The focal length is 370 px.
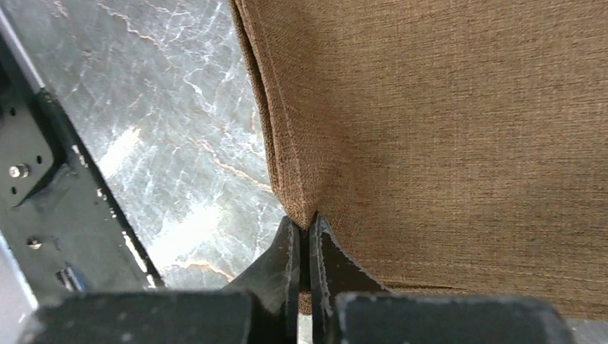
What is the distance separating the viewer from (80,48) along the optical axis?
243 mm

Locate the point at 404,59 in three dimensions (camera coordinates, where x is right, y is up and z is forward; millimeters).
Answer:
(43, 48, 159)

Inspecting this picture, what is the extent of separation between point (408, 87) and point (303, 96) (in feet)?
0.148

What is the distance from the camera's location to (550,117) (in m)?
0.140

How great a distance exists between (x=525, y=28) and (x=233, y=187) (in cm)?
15.3

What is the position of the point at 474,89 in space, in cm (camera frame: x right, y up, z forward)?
(6.9, 3.3, 14.9)

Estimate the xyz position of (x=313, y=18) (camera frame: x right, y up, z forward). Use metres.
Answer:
(0.004, 0.069, 0.168)

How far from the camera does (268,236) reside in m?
0.200

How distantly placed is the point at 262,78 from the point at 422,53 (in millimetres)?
67

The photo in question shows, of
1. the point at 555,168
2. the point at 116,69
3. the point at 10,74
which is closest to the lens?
the point at 555,168

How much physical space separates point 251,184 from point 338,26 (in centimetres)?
9.0

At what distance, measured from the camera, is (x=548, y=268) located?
14.5 centimetres

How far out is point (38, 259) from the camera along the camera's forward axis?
281mm

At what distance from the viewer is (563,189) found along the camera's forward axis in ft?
0.460

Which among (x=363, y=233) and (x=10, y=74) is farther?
(x=10, y=74)

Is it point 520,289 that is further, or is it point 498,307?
point 520,289

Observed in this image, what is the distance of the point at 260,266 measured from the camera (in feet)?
0.305

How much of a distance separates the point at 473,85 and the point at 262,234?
125 mm

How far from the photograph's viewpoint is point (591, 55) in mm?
133

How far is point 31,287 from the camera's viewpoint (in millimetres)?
288

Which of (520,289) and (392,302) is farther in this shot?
(520,289)

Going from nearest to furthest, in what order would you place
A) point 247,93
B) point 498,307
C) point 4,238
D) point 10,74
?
point 498,307
point 247,93
point 10,74
point 4,238

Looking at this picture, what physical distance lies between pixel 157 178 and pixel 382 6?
0.159m
